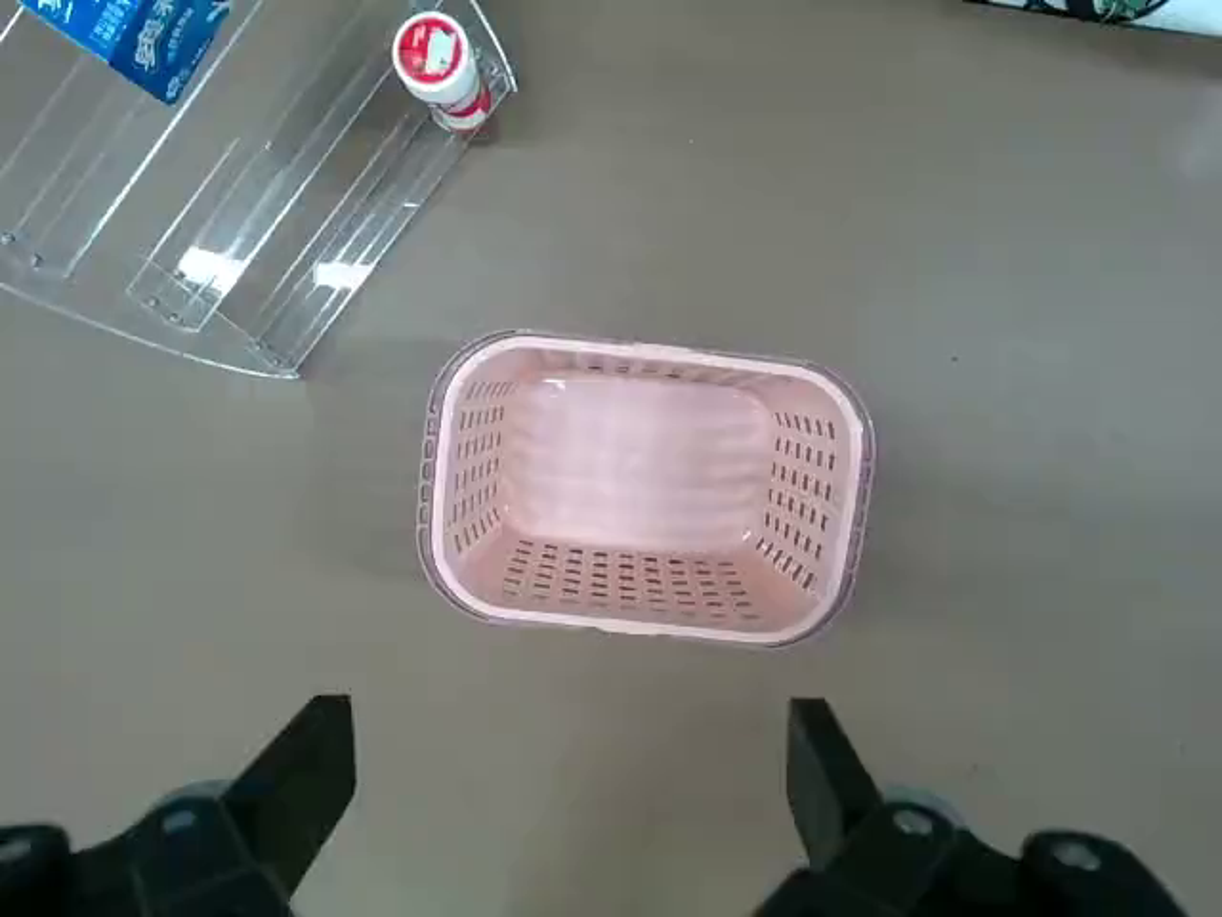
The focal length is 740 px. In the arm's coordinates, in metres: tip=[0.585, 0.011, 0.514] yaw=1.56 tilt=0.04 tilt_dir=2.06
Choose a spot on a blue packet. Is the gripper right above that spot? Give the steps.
Blue packet: at (149, 39)
Going straight down, the gripper lands at: (592, 465)
Error right in the picture ≈ -0.232 m
Error up in the picture ≈ 0.254 m
Picture right, in the arm's axes = (cos(yaw), sin(yaw)) = (cos(1.56), sin(1.56)) = (0.011, 1.000)
Picture up, in the arm's axes = (-sin(yaw), cos(yaw)) = (-1.000, 0.011)
Move = error right × picture right + error up × picture up = -0.232 × (0.011, 1.000) + 0.254 × (-1.000, 0.011) = (-0.257, -0.229) m
New position = tip + move = (0.585, 0.011) + (-0.257, -0.229) = (0.328, -0.218) m
Length of the move = √((-0.257)² + (-0.229)²) = 0.344 m
Lined up (within 0.02 m)? 0.344 ≥ 0.02, so no
